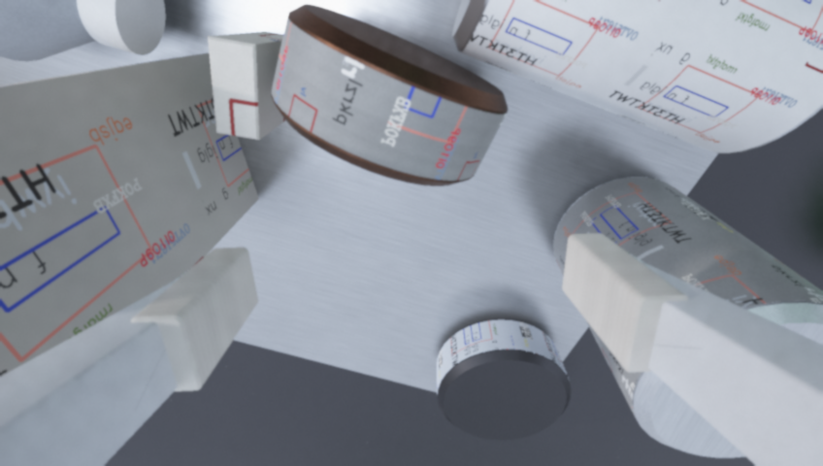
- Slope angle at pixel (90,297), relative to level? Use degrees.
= 90
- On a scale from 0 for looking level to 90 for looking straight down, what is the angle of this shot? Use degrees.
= 61
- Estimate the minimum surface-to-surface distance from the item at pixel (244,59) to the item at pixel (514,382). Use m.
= 0.167
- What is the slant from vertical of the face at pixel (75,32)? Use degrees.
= 31
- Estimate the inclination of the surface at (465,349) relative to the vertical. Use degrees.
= 0
